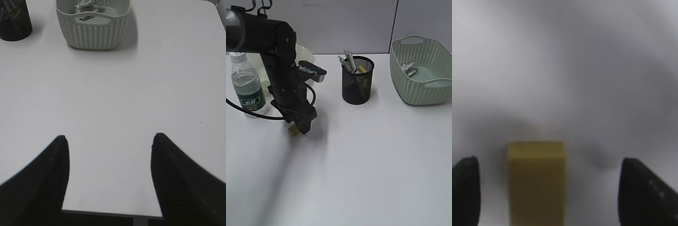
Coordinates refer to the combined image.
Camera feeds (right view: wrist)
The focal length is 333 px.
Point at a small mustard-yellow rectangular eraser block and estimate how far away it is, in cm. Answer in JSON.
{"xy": [536, 195], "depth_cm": 12.5}
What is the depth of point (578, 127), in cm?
13.0
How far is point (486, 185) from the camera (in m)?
0.136
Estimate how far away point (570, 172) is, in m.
0.136
